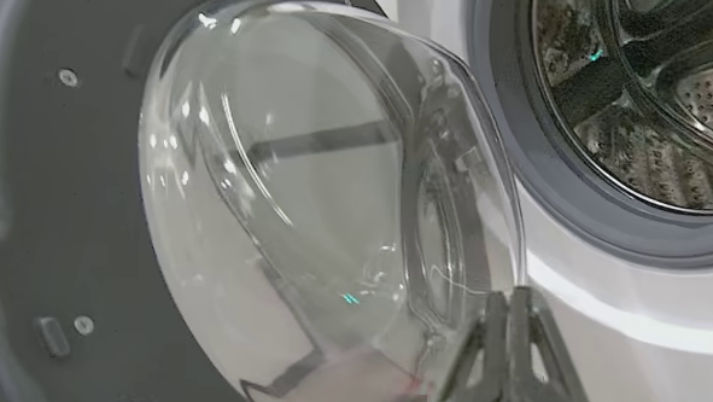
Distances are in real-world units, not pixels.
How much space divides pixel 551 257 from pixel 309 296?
379mm

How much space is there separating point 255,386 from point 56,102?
14.3cm

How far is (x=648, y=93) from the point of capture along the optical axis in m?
0.655

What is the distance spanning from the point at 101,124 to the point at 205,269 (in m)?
0.073

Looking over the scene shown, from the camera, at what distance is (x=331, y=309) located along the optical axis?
0.311 m

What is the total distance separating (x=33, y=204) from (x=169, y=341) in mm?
72

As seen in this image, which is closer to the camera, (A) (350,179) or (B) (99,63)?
(B) (99,63)

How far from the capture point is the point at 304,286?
0.994ft

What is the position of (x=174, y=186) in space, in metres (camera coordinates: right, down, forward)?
(-0.075, -0.006, 0.278)

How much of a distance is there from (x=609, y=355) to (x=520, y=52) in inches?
13.13

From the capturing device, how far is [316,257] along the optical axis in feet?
1.019

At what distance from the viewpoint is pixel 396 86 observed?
1.212ft

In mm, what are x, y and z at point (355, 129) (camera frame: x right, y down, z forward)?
(0, -39, 343)

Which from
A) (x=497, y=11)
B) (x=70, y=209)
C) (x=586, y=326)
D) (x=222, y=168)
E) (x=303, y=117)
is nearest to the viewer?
(x=70, y=209)

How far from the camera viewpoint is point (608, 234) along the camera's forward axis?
1.719ft

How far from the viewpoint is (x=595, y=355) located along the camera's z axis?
2.003 feet

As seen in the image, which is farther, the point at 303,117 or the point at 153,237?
the point at 303,117

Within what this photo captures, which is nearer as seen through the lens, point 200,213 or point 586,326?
point 200,213

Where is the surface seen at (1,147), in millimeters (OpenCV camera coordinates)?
(-124, -19, 246)

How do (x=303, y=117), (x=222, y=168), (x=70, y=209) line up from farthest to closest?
(x=303, y=117), (x=222, y=168), (x=70, y=209)

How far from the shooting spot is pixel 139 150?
0.914ft

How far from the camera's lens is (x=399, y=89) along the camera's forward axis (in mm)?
370
